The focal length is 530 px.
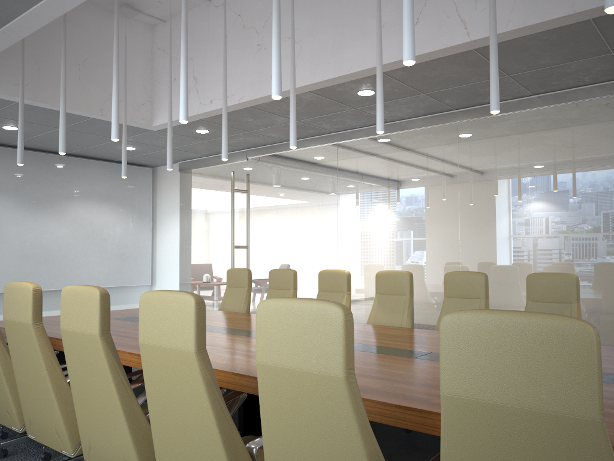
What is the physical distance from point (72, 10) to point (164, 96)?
5.12 feet

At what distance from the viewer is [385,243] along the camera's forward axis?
306 inches

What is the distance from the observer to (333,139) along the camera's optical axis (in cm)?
842

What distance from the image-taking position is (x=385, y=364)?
3.29 meters

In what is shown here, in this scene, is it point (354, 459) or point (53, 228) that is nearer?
point (354, 459)

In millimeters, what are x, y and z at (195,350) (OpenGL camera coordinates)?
(-494, -531, -2350)

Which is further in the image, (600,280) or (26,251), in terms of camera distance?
(26,251)

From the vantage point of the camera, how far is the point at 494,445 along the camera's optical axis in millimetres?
1530

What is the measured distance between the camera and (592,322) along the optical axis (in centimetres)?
604

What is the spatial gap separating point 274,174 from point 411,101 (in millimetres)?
3212

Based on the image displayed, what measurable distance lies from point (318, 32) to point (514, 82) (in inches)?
89.7

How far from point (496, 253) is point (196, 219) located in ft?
19.5

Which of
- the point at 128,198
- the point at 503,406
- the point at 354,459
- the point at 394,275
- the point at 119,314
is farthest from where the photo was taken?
the point at 128,198

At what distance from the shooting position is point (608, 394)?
2.55 m

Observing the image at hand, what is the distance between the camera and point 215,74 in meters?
7.00

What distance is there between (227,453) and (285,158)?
7069 millimetres

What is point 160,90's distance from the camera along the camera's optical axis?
7.76 m

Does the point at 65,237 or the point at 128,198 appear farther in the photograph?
the point at 128,198

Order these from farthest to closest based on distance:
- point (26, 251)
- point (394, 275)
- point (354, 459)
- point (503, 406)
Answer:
point (26, 251)
point (394, 275)
point (354, 459)
point (503, 406)

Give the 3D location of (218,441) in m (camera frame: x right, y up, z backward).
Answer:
(-0.40, -0.94, -2.38)

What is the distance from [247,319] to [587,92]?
4643mm

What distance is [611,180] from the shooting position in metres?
5.96

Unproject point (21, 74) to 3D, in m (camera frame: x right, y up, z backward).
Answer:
(-3.31, 1.81, -6.15)
